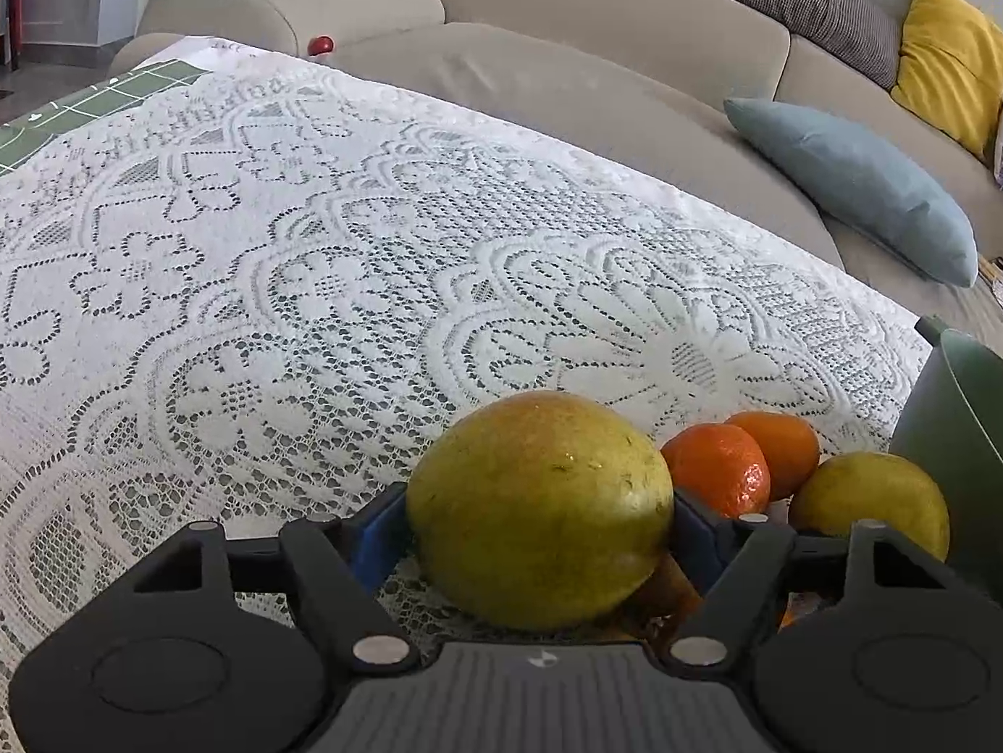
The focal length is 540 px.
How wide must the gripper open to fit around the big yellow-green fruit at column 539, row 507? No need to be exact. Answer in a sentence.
The breadth of the big yellow-green fruit at column 539, row 507 is about 6 centimetres.
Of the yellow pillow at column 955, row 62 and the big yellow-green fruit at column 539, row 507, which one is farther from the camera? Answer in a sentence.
For the big yellow-green fruit at column 539, row 507 versus the yellow pillow at column 955, row 62, the deeper object is the yellow pillow.
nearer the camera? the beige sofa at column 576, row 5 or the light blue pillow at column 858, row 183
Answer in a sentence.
Between the light blue pillow at column 858, row 183 and the beige sofa at column 576, row 5, the nearer to the camera turns out to be the light blue pillow.
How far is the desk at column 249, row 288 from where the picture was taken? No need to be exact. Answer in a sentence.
In this image, the depth of the desk at column 249, row 288 is roughly 21 centimetres.
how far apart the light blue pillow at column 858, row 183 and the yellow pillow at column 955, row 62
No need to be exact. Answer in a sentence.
The segment joining the light blue pillow at column 858, row 183 and the yellow pillow at column 955, row 62 has a length of 85 centimetres.
